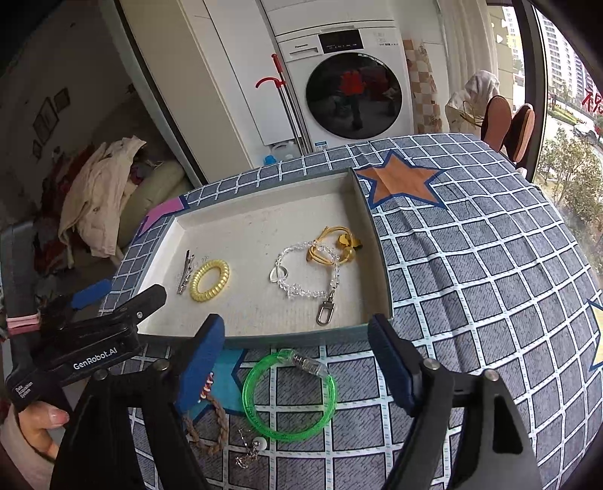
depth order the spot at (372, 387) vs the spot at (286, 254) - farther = spot at (286, 254)
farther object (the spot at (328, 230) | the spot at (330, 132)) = spot at (330, 132)
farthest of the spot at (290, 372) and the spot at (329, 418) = spot at (290, 372)
